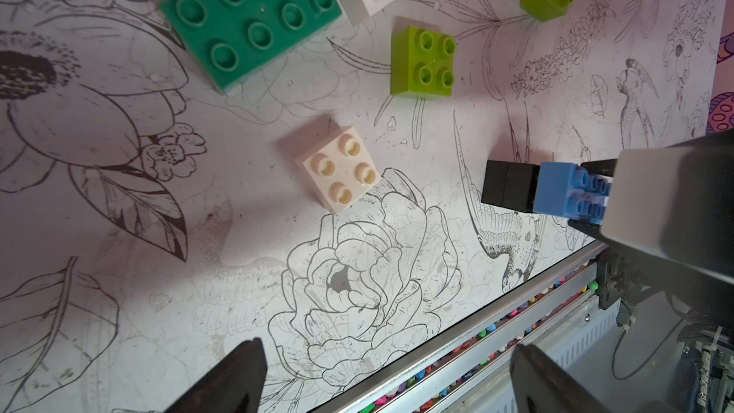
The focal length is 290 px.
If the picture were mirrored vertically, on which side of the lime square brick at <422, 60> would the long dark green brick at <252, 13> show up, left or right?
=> Left.
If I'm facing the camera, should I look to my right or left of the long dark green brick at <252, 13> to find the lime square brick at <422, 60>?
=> Left.
